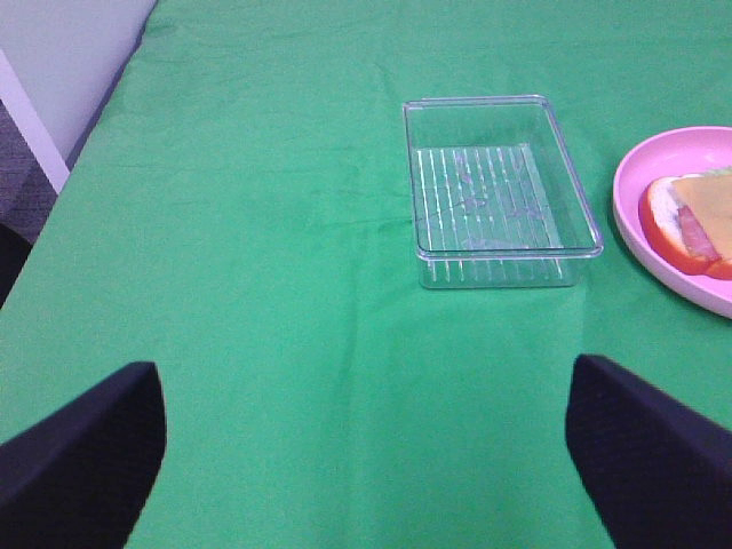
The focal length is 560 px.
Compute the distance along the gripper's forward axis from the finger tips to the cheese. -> 13.4 in
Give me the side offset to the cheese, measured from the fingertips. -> 11.1 in to the right
